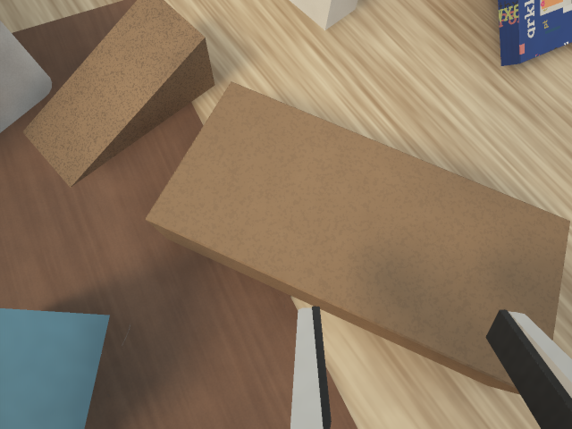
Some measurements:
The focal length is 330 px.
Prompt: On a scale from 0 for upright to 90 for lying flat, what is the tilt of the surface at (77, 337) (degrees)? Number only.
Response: 0

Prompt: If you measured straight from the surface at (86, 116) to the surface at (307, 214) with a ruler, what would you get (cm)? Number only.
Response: 13.7

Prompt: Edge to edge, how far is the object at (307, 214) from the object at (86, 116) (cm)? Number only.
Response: 2.9

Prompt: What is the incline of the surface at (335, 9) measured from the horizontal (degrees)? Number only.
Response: 90

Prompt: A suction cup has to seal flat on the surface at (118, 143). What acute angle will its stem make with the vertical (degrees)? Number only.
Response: 90

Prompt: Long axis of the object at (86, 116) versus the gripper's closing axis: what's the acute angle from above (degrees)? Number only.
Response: 46

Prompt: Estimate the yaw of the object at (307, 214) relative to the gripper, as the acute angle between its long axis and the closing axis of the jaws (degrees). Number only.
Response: 23

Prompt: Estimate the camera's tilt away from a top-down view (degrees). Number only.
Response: 19

